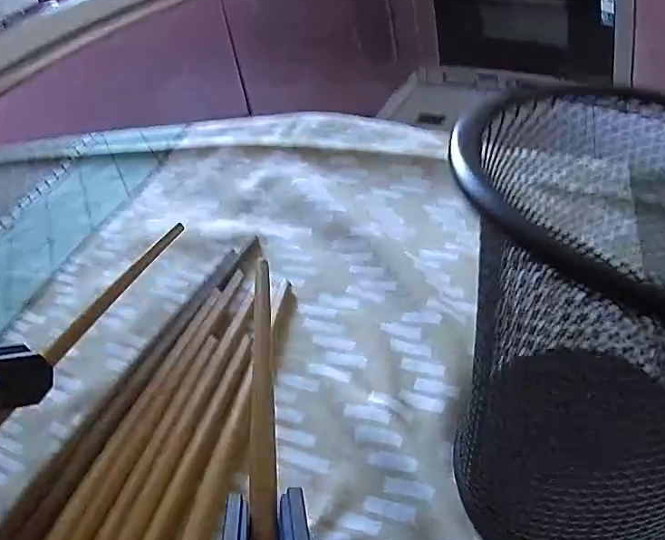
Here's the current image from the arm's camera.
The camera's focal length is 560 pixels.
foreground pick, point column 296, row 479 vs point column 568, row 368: point column 568, row 368
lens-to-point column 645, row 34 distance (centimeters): 182.5
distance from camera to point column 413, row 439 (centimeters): 15.9
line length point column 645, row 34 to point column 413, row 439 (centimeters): 231.3
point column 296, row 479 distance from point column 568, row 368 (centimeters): 9.5
